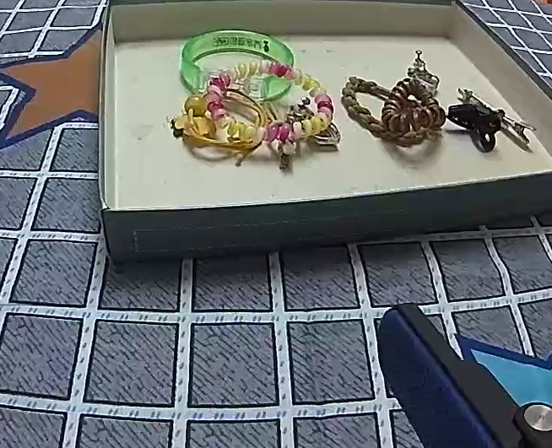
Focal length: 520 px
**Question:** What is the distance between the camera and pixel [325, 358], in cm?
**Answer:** 20.8 centimeters

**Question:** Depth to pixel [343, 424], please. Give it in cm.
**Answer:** 18.9 centimeters

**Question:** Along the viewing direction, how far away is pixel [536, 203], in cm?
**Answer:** 26.9 centimeters

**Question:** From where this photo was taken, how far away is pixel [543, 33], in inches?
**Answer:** 18.4 inches

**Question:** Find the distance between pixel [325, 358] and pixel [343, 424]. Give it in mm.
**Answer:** 30 millimeters

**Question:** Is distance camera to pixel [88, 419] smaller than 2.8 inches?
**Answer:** no

